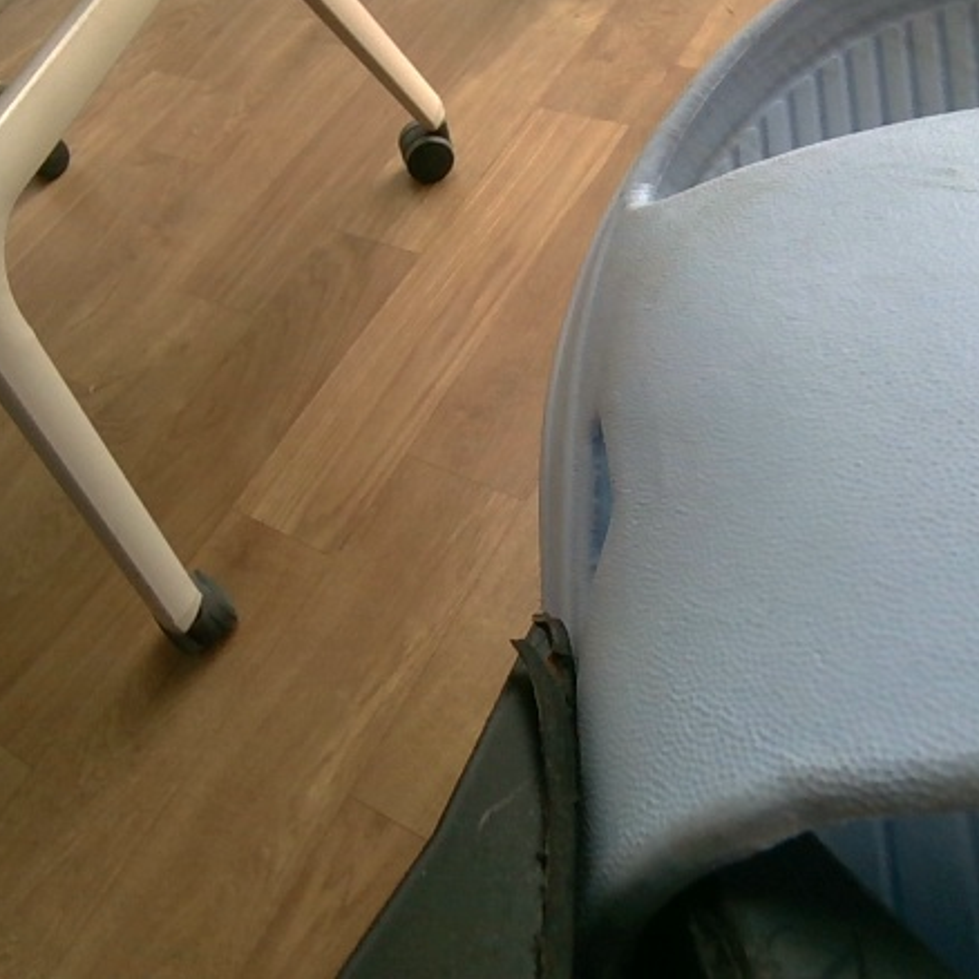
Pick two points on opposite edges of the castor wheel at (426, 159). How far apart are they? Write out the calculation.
Physical span ≈ 5.3 cm
Endpoints: (426, 128), (426, 184)
Span in the image = 184 - 128 = 56 px
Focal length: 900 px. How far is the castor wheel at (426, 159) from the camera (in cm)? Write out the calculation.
Distance from the camera = focal length × physical span / span in the image = 900 × 5.3 / 56 = 85.2 cm
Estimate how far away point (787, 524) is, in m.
0.067
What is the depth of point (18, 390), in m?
0.458
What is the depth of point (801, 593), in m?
0.064
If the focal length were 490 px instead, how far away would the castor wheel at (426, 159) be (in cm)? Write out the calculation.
Distance from the camera = focal length × physical span / span in the image = 490 × 5.3 / 56 = 46.4 cm
